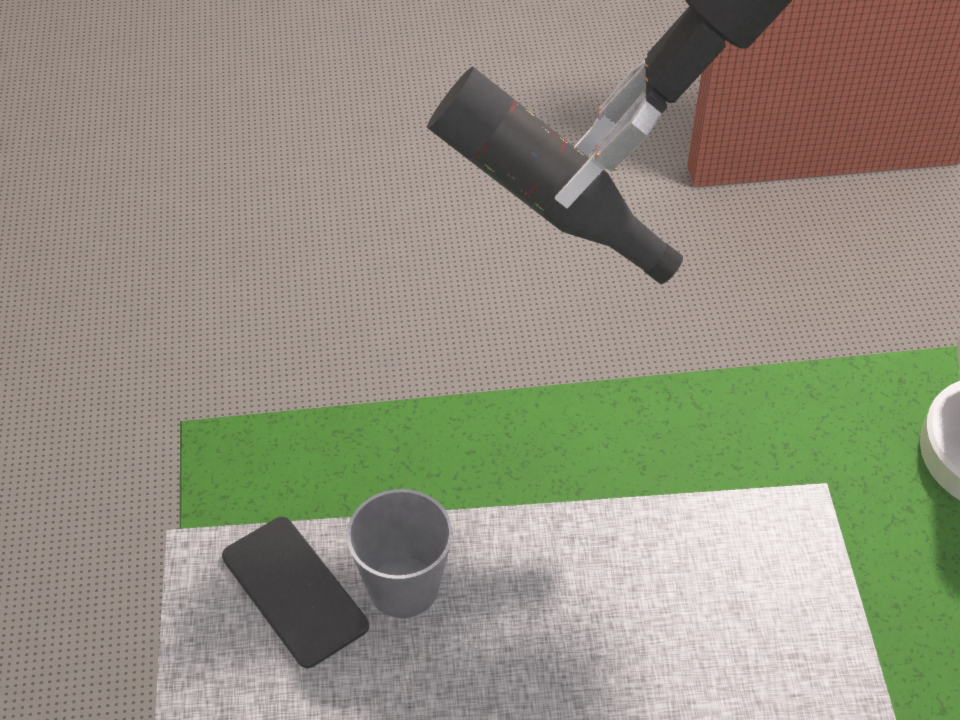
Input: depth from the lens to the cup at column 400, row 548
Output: 4.1 feet
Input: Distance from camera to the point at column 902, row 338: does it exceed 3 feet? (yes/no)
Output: yes
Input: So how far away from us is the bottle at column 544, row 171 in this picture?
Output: 3.7 feet
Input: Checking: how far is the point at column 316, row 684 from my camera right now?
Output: 3.9 feet
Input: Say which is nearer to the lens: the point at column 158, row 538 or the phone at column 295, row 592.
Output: the phone at column 295, row 592
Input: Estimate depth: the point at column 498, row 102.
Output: 3.7 feet
